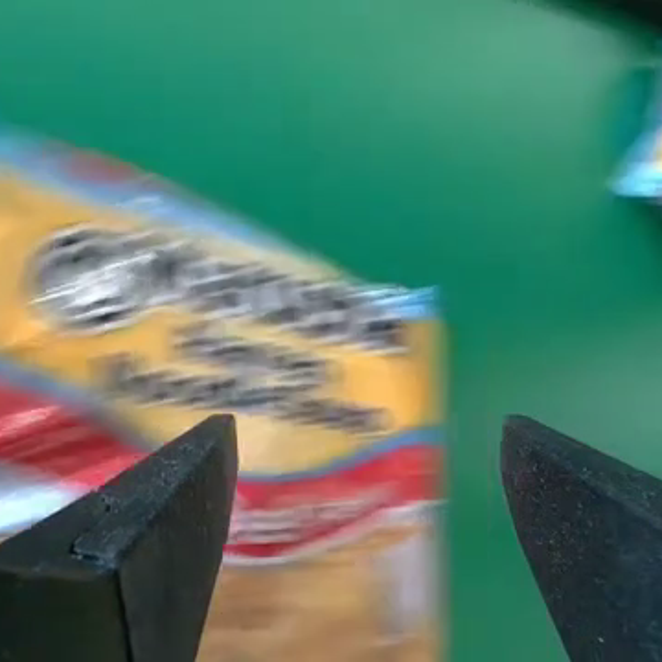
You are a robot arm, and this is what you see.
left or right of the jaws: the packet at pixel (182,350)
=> Left
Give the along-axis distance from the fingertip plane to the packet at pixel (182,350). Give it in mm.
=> 47 mm
